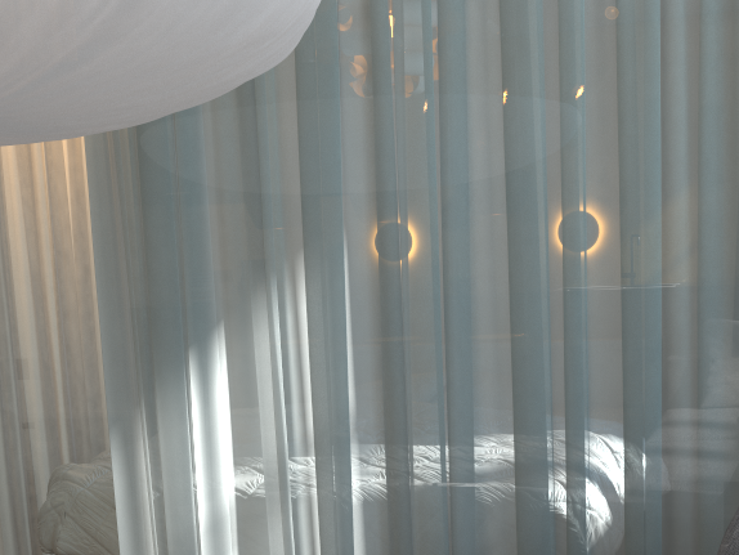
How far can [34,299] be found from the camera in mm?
3062

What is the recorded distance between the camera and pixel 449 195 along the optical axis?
8.76 feet

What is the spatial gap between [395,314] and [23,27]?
148 cm

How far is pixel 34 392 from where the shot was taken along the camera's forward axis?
3078 millimetres

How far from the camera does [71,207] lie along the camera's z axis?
3010 mm

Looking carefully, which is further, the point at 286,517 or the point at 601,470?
the point at 286,517

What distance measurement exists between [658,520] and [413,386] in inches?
25.5

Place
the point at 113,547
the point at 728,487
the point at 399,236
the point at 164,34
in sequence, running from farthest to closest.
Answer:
1. the point at 113,547
2. the point at 399,236
3. the point at 728,487
4. the point at 164,34

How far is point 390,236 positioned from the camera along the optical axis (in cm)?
272

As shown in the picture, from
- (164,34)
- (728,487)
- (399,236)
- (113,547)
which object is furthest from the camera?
(113,547)

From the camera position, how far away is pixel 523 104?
8.55 feet

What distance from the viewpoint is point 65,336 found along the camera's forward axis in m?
3.04

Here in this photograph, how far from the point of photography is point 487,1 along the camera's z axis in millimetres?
2627

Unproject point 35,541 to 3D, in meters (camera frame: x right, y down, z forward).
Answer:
(-0.93, 0.73, 3.10)

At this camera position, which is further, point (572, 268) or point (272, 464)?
point (272, 464)

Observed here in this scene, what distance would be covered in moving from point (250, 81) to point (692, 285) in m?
1.15

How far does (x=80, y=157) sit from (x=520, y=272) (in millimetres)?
1185

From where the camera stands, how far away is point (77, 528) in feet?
10.0

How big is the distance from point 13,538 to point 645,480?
1.75m

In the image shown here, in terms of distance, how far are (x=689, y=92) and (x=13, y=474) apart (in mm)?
2006

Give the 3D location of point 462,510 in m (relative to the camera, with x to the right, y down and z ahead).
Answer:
(0.22, 0.56, 2.68)

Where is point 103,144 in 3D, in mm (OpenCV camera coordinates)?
(-675, -331, 2968)
